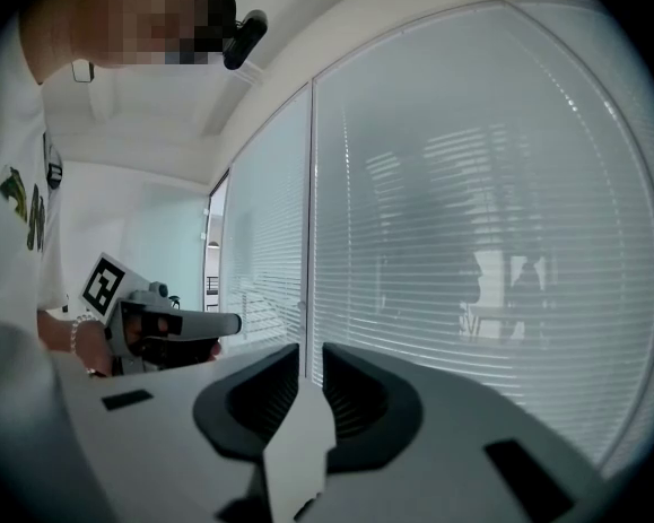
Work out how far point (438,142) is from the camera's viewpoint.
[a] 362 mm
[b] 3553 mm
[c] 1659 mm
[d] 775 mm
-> [a]
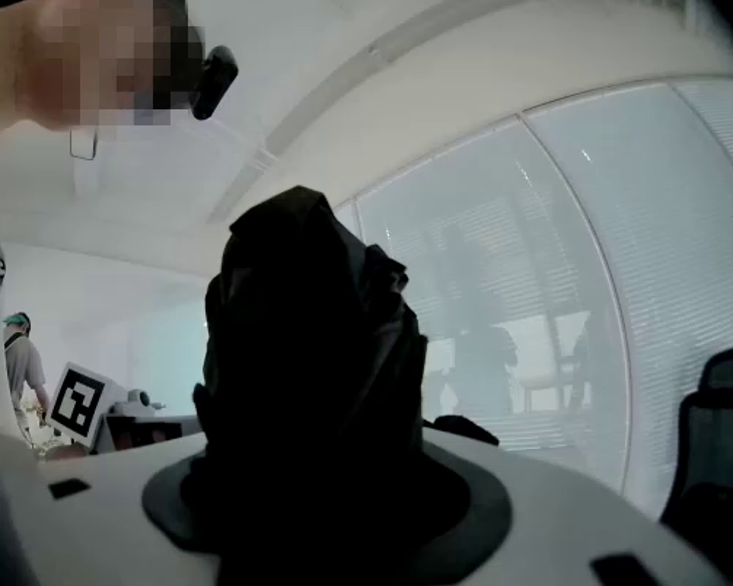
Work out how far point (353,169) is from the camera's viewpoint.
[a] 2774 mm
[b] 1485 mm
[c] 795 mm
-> [b]
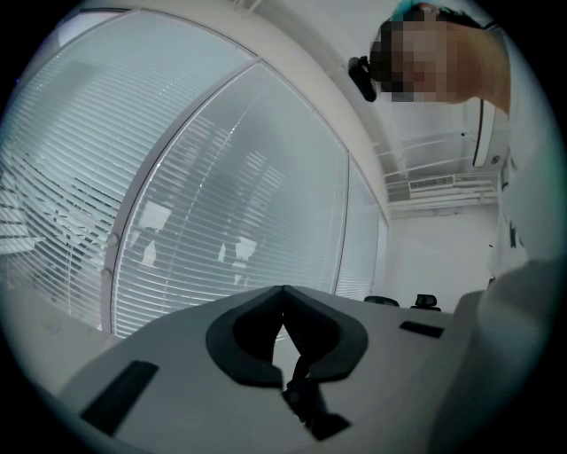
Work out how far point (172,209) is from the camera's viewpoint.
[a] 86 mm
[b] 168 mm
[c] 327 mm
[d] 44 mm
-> [c]
